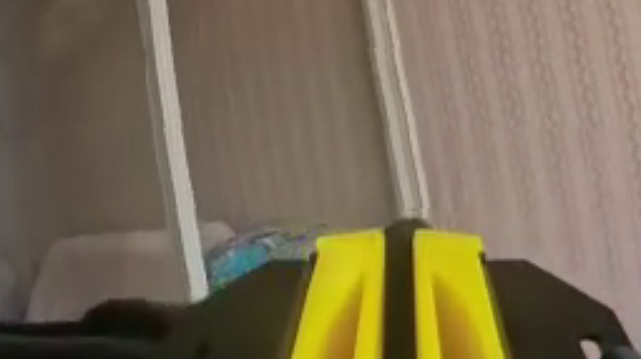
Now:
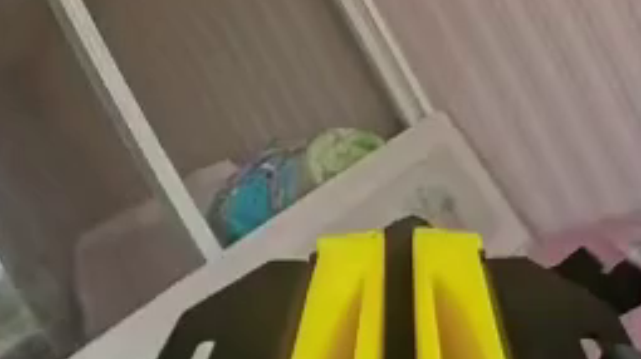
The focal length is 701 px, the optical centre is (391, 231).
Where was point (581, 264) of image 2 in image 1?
out of view
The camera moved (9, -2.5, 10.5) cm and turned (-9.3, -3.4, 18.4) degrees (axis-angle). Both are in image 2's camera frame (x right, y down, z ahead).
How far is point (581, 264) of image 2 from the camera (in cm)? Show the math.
In image 1: out of view, so can't triangulate
Estimated depth ≈ 167.0 cm
